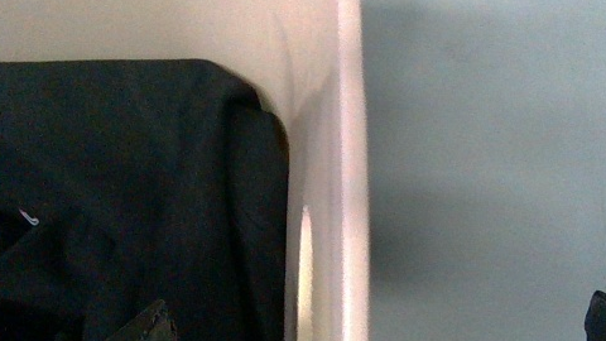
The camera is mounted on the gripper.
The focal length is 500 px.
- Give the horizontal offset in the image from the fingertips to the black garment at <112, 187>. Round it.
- Maybe 9 centimetres left.
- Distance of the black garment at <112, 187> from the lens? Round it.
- I'd estimate 19 centimetres.
